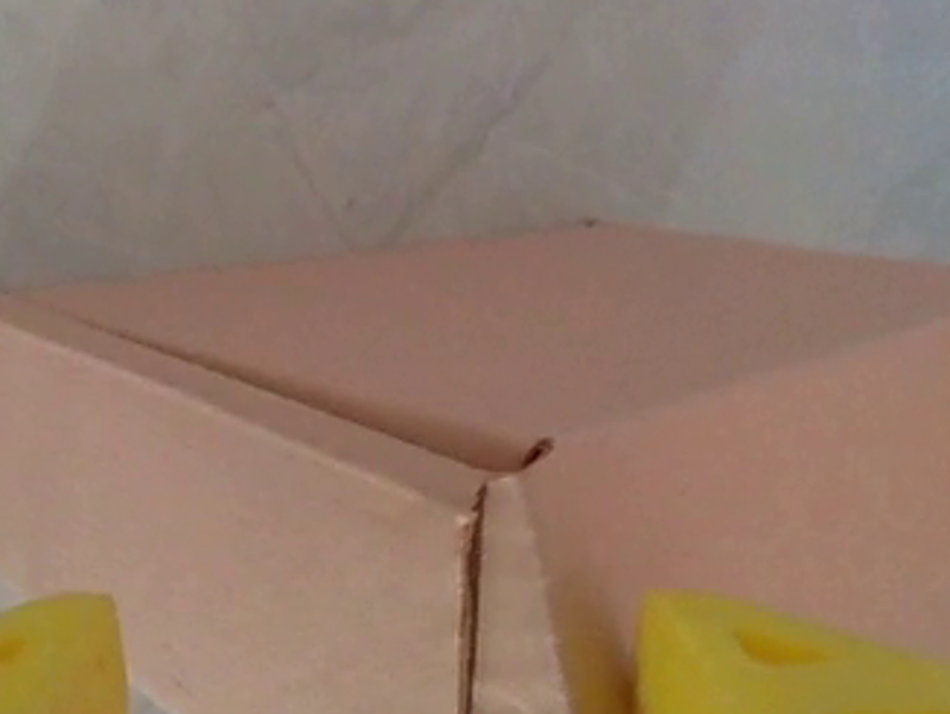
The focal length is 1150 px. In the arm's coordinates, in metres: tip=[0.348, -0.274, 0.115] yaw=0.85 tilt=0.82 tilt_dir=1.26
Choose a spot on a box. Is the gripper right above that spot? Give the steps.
Box: pixel (324, 450)
Spot straight below the gripper: (374, 652)
Error right in the image ~ 0.004 m
Error up in the image ~ 0.013 m
Image right, in the arm's axes = (cos(yaw), sin(yaw)) = (cos(0.85), sin(0.85)) = (0.660, 0.751)
Image up, in the arm's axes = (-sin(yaw), cos(yaw)) = (-0.751, 0.660)
Move = error right * image right + error up * image up = 0.004 * (0.660, 0.751) + 0.013 * (-0.751, 0.660) = (-0.007, 0.012) m
Goal = tip + move = (0.348, -0.274) + (-0.007, 0.012) = (0.341, -0.262) m
Distance to move = sqrt((-0.007)**2 + 0.012**2) = 0.014 m
Lined up (within 0.02 m)? 0.014 < 0.02, so yes
